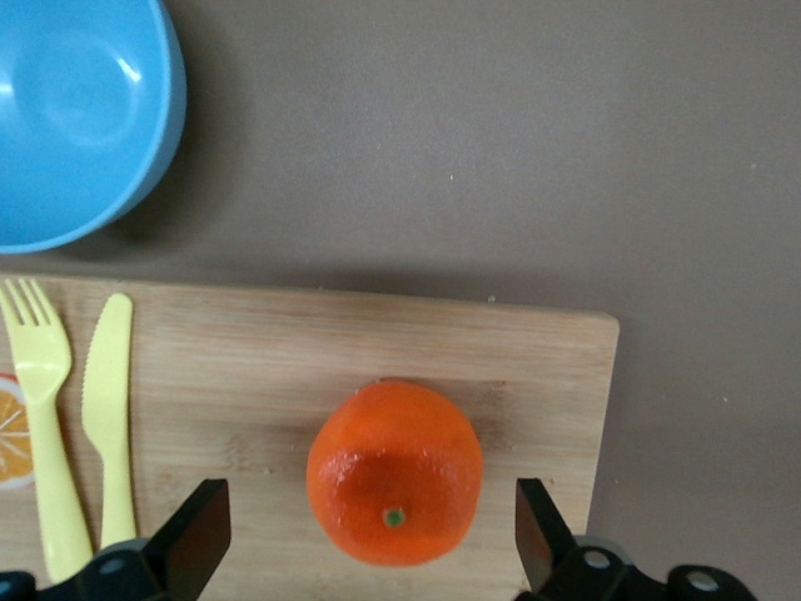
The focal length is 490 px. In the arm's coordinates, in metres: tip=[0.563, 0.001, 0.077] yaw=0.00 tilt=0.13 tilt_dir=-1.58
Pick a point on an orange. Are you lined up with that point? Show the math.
Orange: pixel (394, 473)
Going straight down, the gripper lands at: (377, 458)
Offset right in the image ≈ 0.006 m
Offset up in the image ≈ -0.006 m
Image right, in the arm's axes = (cos(yaw), sin(yaw)) = (cos(0.00), sin(0.00)) = (1.000, 0.000)
Image up, in the arm's axes = (-sin(yaw), cos(yaw)) = (0.000, 1.000)
Move = offset right × image right + offset up × image up = 0.006 × (1.000, 0.000) + (-0.006) × (0.000, 1.000) = (0.006, -0.006) m
Goal = tip + move = (0.563, 0.001) + (0.006, -0.006) = (0.569, -0.005) m
Length of the move = √(0.006² + (-0.006)²) = 0.008 m
Lined up (within 0.02 m)? 0.008 < 0.02, so yes
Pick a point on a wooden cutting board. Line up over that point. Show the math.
Wooden cutting board: pixel (250, 376)
Going straight down, the gripper lands at: (377, 458)
Offset right in the image ≈ -0.063 m
Offset up in the image ≈ 0.014 m
Image right, in the arm's axes = (cos(yaw), sin(yaw)) = (cos(0.00), sin(0.00)) = (1.000, 0.000)
Image up, in the arm's axes = (-sin(yaw), cos(yaw)) = (0.000, 1.000)
Move = offset right × image right + offset up × image up = -0.063 × (1.000, 0.000) + 0.014 × (0.000, 1.000) = (-0.063, 0.014) m
Goal = tip + move = (0.563, 0.001) + (-0.063, 0.014) = (0.500, 0.015) m
Length of the move = √((-0.063)² + 0.014²) = 0.065 m
Already lined up (within 0.02 m)? 0.065 ≥ 0.02, so no
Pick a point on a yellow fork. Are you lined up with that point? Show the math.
Yellow fork: pixel (44, 413)
Going straight down, the gripper lands at: (377, 458)
Offset right in the image ≈ -0.159 m
Offset up in the image ≈ 0.000 m
Image right, in the arm's axes = (cos(yaw), sin(yaw)) = (cos(0.00), sin(0.00)) = (1.000, 0.000)
Image up, in the arm's axes = (-sin(yaw), cos(yaw)) = (0.000, 1.000)
Move = offset right × image right + offset up × image up = -0.159 × (1.000, 0.000) + 0.000 × (0.000, 1.000) = (-0.159, 0.000) m
Goal = tip + move = (0.563, 0.001) + (-0.159, 0.000) = (0.404, 0.001) m
Length of the move = √((-0.159)² + 0.000²) = 0.159 m
Lined up (within 0.02 m)? 0.159 ≥ 0.02, so no
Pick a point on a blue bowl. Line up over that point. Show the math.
Blue bowl: pixel (70, 113)
Going straight down, the gripper lands at: (377, 458)
Offset right in the image ≈ -0.134 m
Offset up in the image ≈ 0.135 m
Image right, in the arm's axes = (cos(yaw), sin(yaw)) = (cos(0.00), sin(0.00)) = (1.000, 0.000)
Image up, in the arm's axes = (-sin(yaw), cos(yaw)) = (0.000, 1.000)
Move = offset right × image right + offset up × image up = -0.134 × (1.000, 0.000) + 0.135 × (0.000, 1.000) = (-0.134, 0.135) m
Goal = tip + move = (0.563, 0.001) + (-0.134, 0.135) = (0.429, 0.136) m
Length of the move = √((-0.134)² + 0.135²) = 0.190 m
Already lined up (within 0.02 m)? 0.190 ≥ 0.02, so no
